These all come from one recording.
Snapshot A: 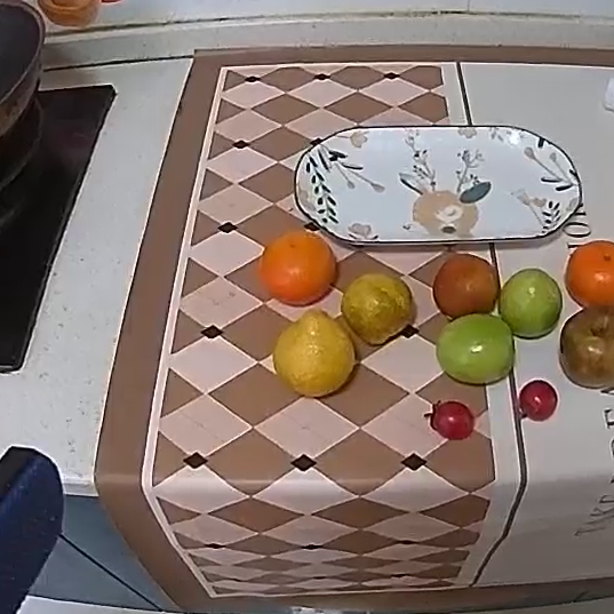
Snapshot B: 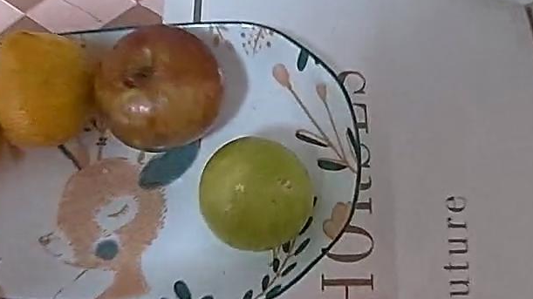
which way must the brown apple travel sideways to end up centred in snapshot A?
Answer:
left
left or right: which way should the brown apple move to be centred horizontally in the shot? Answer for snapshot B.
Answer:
right
